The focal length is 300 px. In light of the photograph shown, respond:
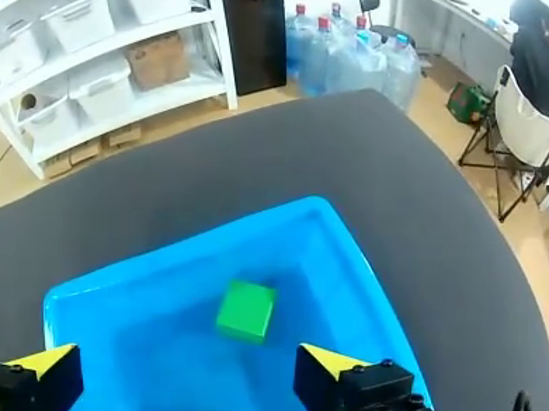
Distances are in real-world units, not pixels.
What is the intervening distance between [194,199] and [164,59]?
4.475ft

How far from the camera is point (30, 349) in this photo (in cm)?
15.7

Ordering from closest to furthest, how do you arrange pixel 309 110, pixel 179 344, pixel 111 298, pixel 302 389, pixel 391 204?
pixel 302 389
pixel 111 298
pixel 179 344
pixel 391 204
pixel 309 110

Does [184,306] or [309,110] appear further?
[309,110]

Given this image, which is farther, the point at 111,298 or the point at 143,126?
the point at 143,126

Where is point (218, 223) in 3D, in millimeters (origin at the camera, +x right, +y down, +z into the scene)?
(-45, 15, 238)

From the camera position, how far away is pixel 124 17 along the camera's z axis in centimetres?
108.0

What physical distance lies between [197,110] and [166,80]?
0.237m

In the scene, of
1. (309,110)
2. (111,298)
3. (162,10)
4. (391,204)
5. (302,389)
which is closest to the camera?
(302,389)

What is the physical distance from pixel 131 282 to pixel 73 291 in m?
0.032

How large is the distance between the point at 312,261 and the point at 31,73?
4.618 feet

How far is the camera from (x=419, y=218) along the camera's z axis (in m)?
0.251

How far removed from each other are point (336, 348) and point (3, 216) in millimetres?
363

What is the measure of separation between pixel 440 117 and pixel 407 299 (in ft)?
5.986

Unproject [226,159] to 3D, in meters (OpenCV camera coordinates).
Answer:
(-0.045, -0.045, 0.282)

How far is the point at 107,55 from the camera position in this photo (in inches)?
49.93

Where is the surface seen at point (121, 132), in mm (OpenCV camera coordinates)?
(-772, -408, 1376)

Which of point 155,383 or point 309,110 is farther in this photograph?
point 309,110

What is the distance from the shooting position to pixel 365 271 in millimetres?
138

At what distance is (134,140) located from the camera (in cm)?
138.2

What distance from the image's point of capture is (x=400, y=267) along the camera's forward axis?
222mm

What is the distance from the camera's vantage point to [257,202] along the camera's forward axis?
0.252 metres

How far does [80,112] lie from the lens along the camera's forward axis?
1.220 meters
